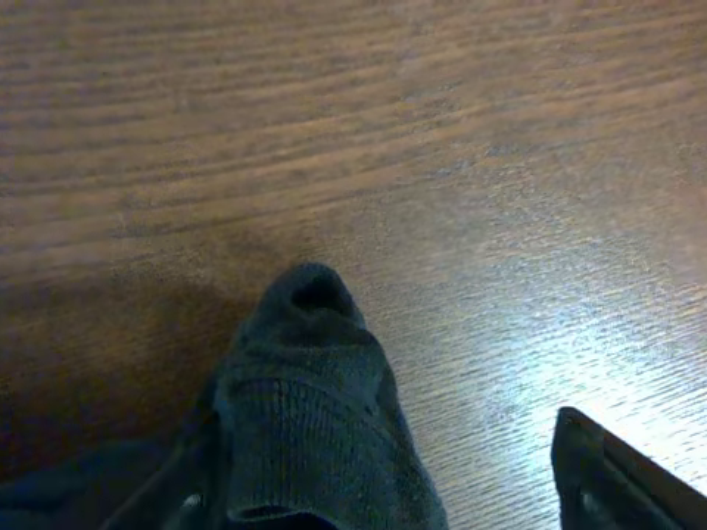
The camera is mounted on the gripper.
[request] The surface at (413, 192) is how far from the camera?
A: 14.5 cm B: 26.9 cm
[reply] A
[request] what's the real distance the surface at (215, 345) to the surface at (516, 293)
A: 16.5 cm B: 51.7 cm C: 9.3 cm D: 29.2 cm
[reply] C
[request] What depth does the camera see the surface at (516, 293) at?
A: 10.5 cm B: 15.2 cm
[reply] B
